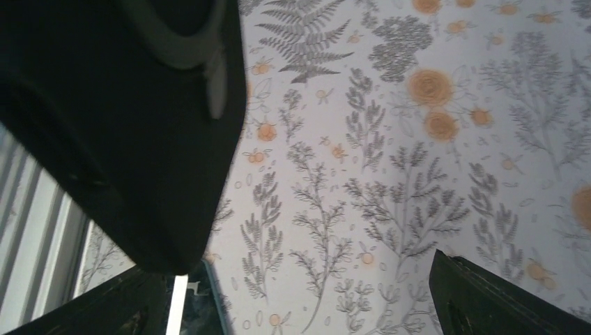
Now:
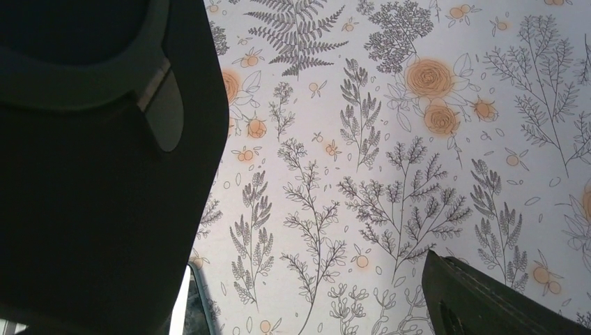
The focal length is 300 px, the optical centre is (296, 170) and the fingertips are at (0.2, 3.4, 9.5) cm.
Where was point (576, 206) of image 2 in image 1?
[567, 207]
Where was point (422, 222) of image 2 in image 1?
[424, 222]
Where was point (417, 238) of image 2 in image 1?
[419, 236]
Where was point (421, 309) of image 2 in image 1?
[424, 303]
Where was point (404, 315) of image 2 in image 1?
[408, 309]
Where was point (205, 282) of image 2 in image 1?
[216, 277]
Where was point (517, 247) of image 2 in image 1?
[513, 245]
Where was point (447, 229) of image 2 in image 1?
[447, 228]
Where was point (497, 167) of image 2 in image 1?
[493, 171]
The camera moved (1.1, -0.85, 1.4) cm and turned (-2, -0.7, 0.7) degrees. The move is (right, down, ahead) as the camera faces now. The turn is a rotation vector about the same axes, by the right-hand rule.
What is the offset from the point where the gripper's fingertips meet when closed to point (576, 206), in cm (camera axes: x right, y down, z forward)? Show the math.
In image 1: (567, 207)
Lens distortion: small
Without the rotation = (567, 207) rotated by (2, 0.7, -0.7) degrees = (573, 193)
Disparity in y = 193 - 206 = -13 px
Pixels from centre = 193 - 170 = 23 px
Depth = (focal length · move down - pixels from centre · move ahead) / disparity = (300 · (-0.85) - 23 · 1.4) / (-13) = (-255 - 32.2) / (-13) = -287.2 / (-13) = 22.1 cm
Right of the camera ≈ 20.9 cm
Down from the camera ≈ 2.7 cm
From the fingertips = (right, down, depth) - fingertips = (20.9, 2.7, 22.1) - (0.2, 3.4, 9.5) = (20.7, -0.7, 12.6) cm
Would the fingertips close on that exact spot? no
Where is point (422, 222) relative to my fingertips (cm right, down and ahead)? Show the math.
In image 1: (424, 222)
Lens distortion: small, but the parallax is too slight for a reliable depth
Depth ≈ 23.7 cm
Right of the camera = (x - centre x) · depth / focal length = (422 - 296) · 23.7 / 300 = 10.0 cm
Down from the camera = (y - centre y) · depth / focal length = (222 - 170) · 23.7 / 300 = 4.1 cm
From the fingertips = (right, down, depth) - fingertips = (10.0, 4.1, 23.7) - (0.2, 3.4, 9.5) = (9.8, 0.7, 14.2) cm
Would the fingertips close on that exact spot? no
